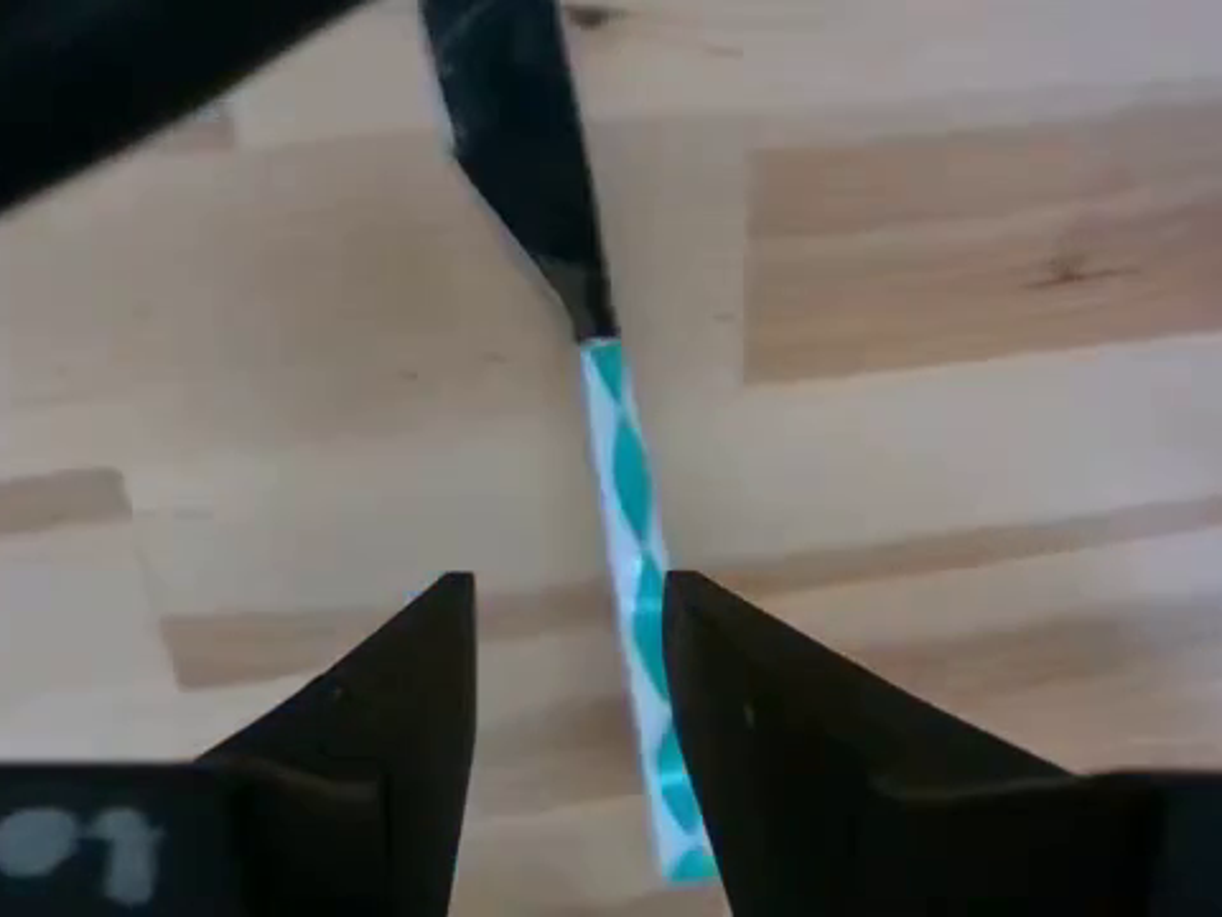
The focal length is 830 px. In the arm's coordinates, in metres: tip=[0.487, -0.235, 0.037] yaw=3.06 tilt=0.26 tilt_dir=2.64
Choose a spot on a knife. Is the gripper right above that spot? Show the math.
Knife: pixel (614, 485)
Going straight down, the gripper lands at: (509, 479)
Offset right in the picture ≈ 0.017 m
Offset up in the picture ≈ -0.001 m
Picture right, in the arm's axes = (cos(yaw), sin(yaw)) = (cos(3.06), sin(3.06)) = (-0.997, 0.082)
Picture up, in the arm's axes = (-sin(yaw), cos(yaw)) = (-0.082, -0.997)
Move = offset right · picture right + offset up · picture up = 0.017 · (-0.997, 0.082) + (-0.001) · (-0.082, -0.997) = (-0.017, 0.002) m
Target = tip + move = (0.487, -0.235) + (-0.017, 0.002) = (0.470, -0.233) m
Distance to move = √((-0.017)² + 0.002²) = 0.017 m
Lined up (within 0.02 m)? 0.017 < 0.02, so yes
